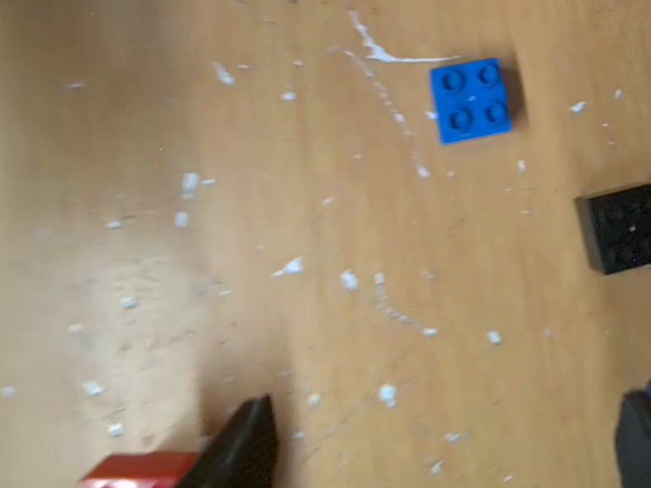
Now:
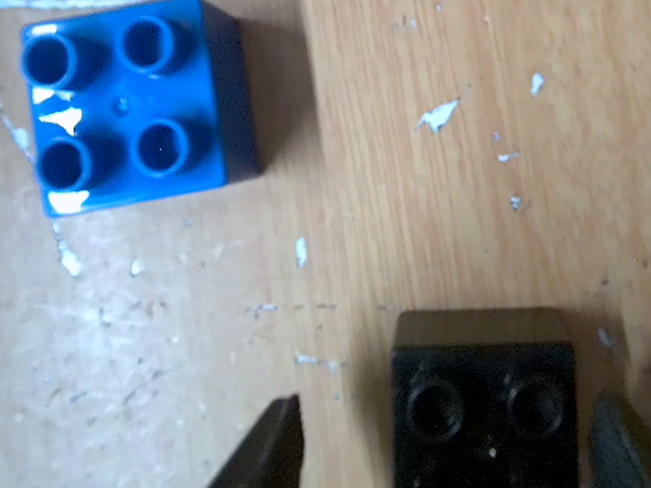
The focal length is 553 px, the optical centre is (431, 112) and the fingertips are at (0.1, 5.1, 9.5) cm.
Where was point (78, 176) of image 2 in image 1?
[461, 125]
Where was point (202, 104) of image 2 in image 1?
[503, 98]
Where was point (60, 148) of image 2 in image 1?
[455, 114]
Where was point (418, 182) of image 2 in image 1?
[569, 135]
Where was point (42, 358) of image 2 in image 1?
[412, 213]
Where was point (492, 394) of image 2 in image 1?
[630, 208]
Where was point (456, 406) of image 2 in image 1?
[619, 212]
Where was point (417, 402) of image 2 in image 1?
[604, 212]
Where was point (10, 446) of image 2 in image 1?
[399, 251]
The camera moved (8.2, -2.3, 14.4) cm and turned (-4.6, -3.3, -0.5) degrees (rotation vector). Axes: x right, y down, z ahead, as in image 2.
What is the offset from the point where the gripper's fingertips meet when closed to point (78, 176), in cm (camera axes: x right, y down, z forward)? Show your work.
Same point in image 1: (461, 125)
Lens distortion: small
With the camera's turn undone = (461, 125) rotated by (4.6, 3.3, 0.5) degrees = (493, 81)
Disparity in x = 493 - 78 = 415 px
Pixels from centre = 493 - 431 = 62 px
Depth = (focal length × move right - pixels from centre × move ahead) / disparity = (553 × 8.2 - 62 × 14.4) / 415 = (4534.6 - 892.8) / 415 = 3641.8 / 415 = 8.8 cm
Right of the camera = (x - centre x) × depth / focal length = (78 - 431) × 8.8 / 553 = -5.6 cm
Down from the camera = (y - centre y) × depth / focal length = (176 - 112) × 8.8 / 553 = 1.0 cm
Offset = (right, down, depth) - fingertips = (-5.6, 1.0, 8.8) - (0.1, 5.1, 9.5) = (-5.7, -4.1, -0.7) cm
Between the fingers? no
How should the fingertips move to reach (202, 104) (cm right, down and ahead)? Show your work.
Same point in image 1: (503, 98)
Lens distortion: small
With the camera's turn undone = (503, 98) rotated by (4.6, 3.3, 0.5) degrees = (536, 54)
Disparity in x = 536 - 202 = 334 px
Pixels from centre = 536 - 431 = 105 px
Depth = (focal length × move right - pixels from centre × move ahead) / disparity = (553 × 8.2 - 105 × 14.4) / 334 = (4534.6 - 1512) / 334 = 3022.6 / 334 = 9.0 cm
Right of the camera = (x - centre x) × depth / focal length = (202 - 431) × 9.0 / 553 = -3.7 cm
Down from the camera = (y - centre y) × depth / focal length = (104 - 112) × 9.0 / 553 = -0.1 cm
Offset = (right, down, depth) - fingertips = (-3.7, -0.1, 9.0) - (0.1, 5.1, 9.5) = (-3.8, -5.2, -0.5) cm
Between the fingers? no
